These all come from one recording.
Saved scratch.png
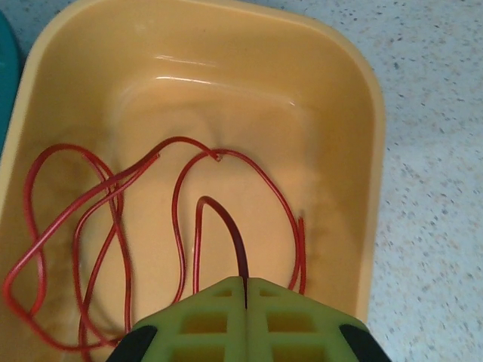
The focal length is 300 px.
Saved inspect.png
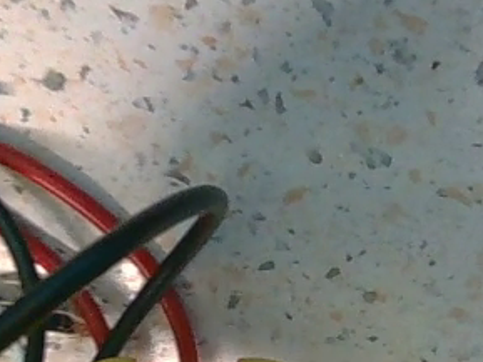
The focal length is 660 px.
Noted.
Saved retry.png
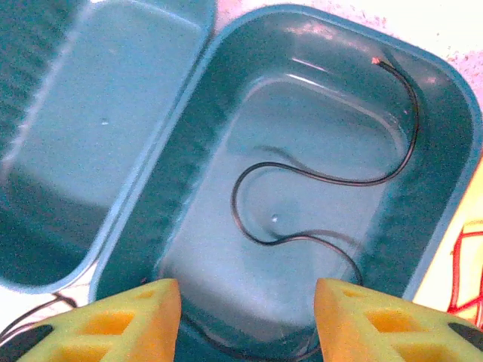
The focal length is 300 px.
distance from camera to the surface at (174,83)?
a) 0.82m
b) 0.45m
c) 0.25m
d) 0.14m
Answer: c
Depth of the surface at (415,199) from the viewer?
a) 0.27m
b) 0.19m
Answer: b
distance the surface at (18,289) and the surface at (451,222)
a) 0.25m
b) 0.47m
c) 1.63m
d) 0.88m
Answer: a
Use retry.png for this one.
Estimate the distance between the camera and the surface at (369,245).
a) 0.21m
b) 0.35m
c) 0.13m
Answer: a
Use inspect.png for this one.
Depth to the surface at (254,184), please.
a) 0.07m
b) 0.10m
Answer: b
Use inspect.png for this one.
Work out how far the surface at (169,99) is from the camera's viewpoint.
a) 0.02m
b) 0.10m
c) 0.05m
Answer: b
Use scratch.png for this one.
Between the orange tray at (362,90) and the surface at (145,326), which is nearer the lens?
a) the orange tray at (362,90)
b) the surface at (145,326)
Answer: b
